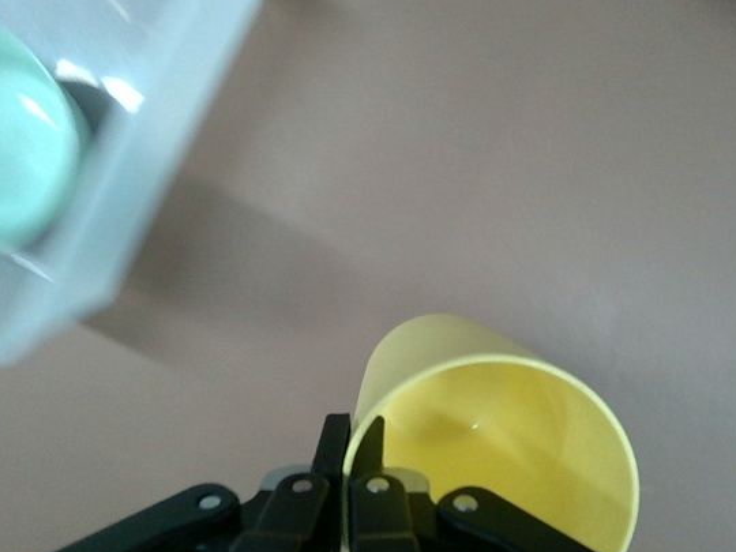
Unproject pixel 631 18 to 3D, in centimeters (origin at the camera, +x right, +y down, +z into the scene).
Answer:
(16.2, -15.8, 31.4)

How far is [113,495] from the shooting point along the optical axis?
0.341 meters

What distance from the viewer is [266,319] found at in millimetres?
330

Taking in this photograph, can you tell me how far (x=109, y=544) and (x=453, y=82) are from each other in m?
0.292

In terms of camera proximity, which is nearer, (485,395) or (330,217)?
(485,395)

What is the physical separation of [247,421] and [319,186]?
155 millimetres

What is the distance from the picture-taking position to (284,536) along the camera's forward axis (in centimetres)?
9.5

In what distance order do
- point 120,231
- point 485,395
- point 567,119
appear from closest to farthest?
1. point 485,395
2. point 120,231
3. point 567,119

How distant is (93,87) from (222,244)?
11.8 centimetres

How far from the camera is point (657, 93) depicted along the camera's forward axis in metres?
0.319

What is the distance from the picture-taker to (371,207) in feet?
1.064

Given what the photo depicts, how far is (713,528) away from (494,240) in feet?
0.821

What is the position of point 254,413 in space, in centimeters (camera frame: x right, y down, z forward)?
(-7.1, 8.7, 33.6)

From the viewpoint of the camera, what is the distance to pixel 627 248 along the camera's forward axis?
330mm

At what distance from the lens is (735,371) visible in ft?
1.114

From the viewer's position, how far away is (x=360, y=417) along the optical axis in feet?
0.462

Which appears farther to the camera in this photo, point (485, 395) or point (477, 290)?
point (477, 290)

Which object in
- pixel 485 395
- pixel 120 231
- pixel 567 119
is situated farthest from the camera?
pixel 567 119

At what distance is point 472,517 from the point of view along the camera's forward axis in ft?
0.345

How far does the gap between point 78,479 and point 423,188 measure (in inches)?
11.17

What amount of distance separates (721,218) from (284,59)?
293mm

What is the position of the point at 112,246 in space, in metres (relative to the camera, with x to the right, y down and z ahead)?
(-0.144, -0.017, 0.302)
